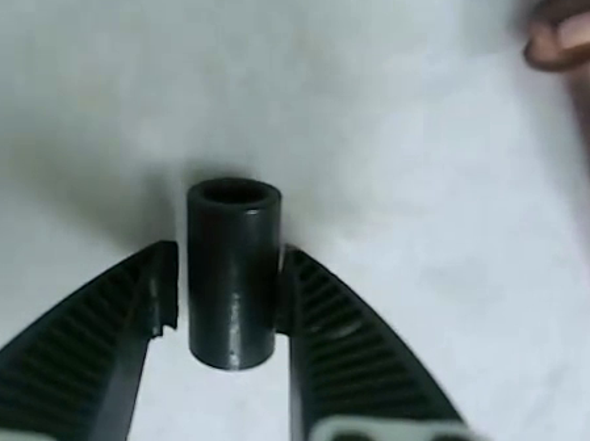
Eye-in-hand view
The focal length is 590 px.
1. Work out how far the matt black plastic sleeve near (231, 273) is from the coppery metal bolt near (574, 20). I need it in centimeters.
7.3
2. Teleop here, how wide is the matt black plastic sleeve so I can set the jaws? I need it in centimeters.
1.8
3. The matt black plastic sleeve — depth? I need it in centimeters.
11.3
